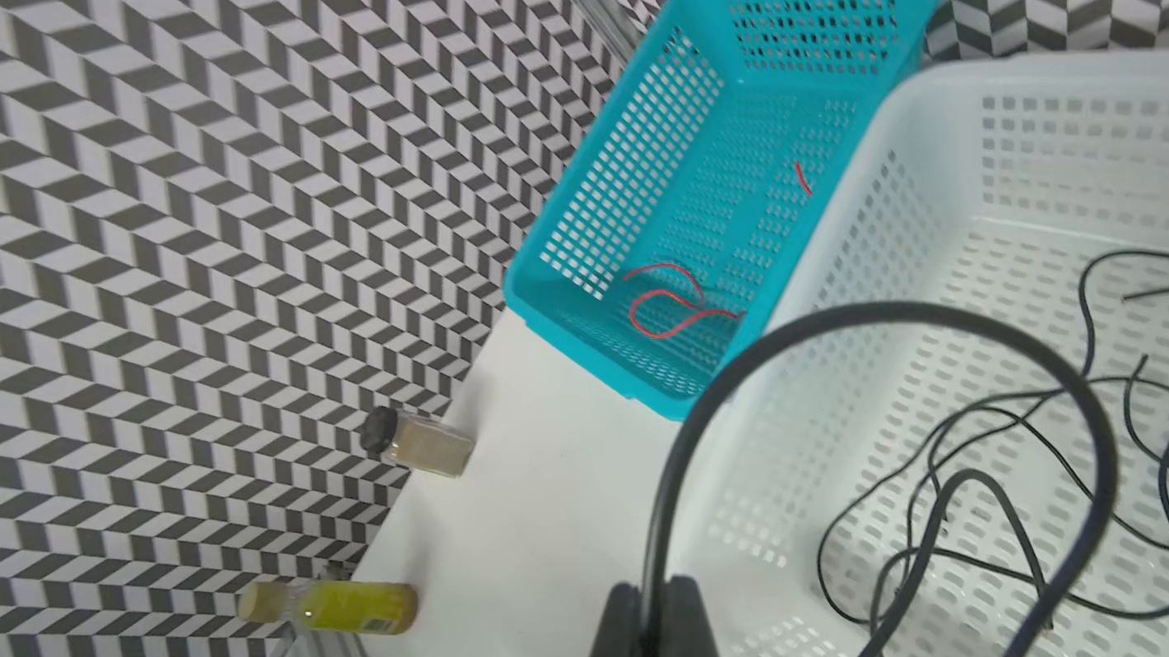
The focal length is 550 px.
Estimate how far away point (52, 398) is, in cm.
46.7
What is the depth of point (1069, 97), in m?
0.287
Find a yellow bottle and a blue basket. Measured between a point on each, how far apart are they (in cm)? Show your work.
Yellow bottle: pixel (346, 606), depth ≈ 50.3 cm
Blue basket: pixel (774, 54), depth ≈ 52.1 cm
Gap across the image ≈ 62.3 cm
Depth gap = 52.1 − 50.3 = 1.8 cm
Distance = √(gap across the image² + depth gap²) = √(62.3² + 1.8²) = 62.3 cm
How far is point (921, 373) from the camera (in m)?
0.369
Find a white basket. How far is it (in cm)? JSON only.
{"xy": [1027, 164], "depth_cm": 33.0}
